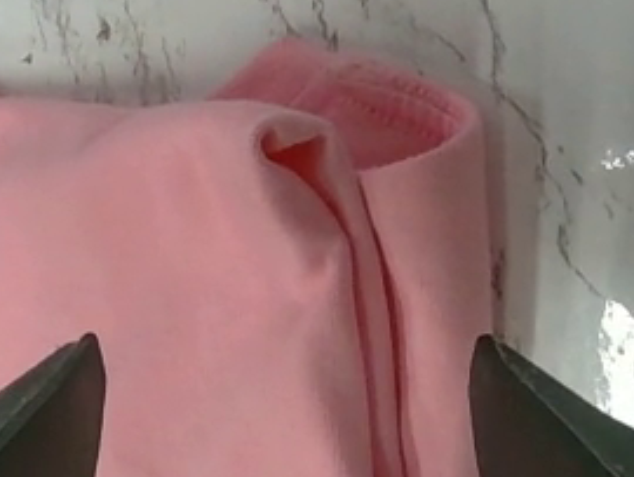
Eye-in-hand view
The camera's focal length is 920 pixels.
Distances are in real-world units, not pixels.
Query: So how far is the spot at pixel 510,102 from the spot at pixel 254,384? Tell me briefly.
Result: 0.077 meters
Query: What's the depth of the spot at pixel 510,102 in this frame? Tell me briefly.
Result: I'd say 0.173 meters.
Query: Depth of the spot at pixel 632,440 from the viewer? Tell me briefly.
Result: 0.102 meters or so.
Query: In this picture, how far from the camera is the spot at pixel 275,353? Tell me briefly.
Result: It's roughly 0.184 meters from the lens.
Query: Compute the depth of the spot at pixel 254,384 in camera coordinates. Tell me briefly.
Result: 0.192 meters or so.
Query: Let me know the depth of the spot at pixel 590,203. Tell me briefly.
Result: Maybe 0.167 meters.
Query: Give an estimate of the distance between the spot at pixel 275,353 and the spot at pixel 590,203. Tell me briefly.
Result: About 0.067 meters, straight-line.
